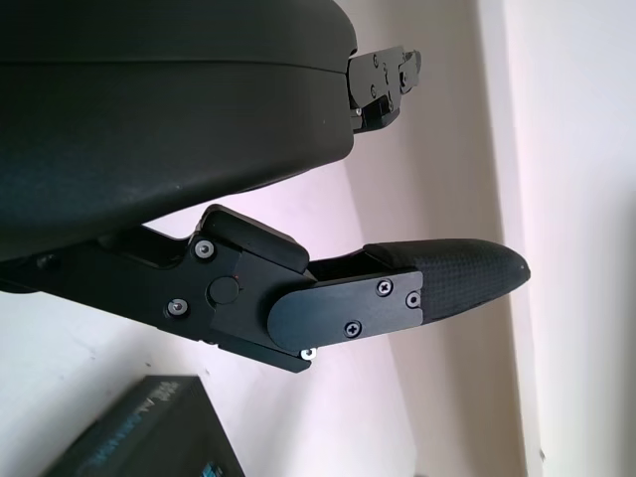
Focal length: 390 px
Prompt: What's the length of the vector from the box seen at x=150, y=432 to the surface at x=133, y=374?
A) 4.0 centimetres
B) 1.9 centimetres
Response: A)

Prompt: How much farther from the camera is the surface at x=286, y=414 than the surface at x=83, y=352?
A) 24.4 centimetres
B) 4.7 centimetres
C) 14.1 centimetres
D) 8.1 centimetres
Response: C)

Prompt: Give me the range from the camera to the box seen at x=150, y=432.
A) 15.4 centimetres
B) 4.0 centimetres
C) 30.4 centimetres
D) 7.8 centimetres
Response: A)

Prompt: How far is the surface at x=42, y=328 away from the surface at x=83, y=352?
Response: 2.1 centimetres

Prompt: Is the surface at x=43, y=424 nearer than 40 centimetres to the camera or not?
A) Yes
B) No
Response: A)

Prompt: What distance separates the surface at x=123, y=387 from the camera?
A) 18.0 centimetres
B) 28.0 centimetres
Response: A)

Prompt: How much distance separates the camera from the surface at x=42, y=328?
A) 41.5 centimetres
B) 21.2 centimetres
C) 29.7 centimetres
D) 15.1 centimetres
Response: D)

